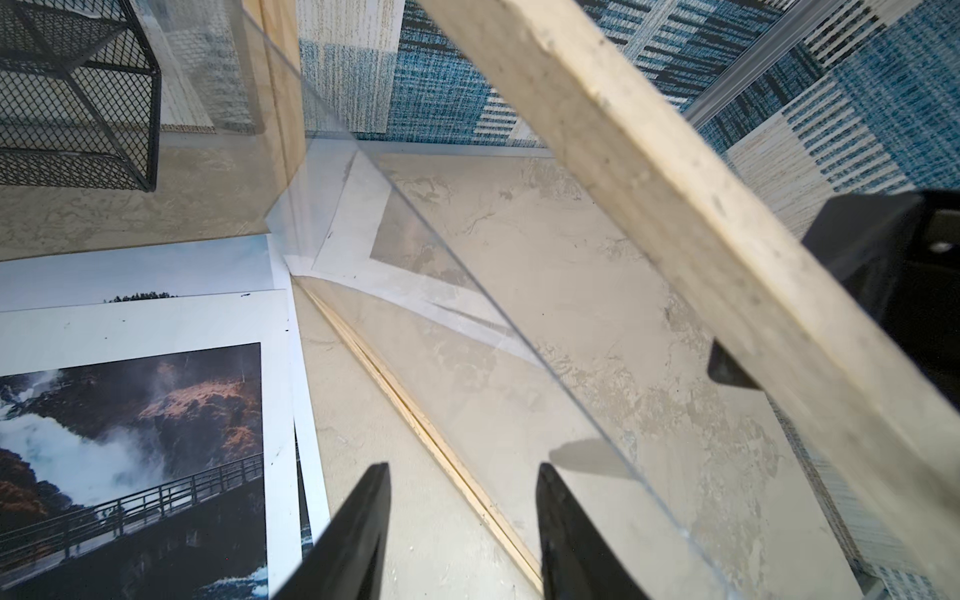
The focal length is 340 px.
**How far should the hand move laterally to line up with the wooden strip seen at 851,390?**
right by 9.5 cm

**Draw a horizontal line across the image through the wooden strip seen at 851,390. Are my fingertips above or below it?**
below

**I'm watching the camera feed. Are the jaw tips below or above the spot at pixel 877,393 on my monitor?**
below

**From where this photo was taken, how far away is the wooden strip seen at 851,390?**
8.0 cm

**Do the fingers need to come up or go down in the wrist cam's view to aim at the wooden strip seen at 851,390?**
up

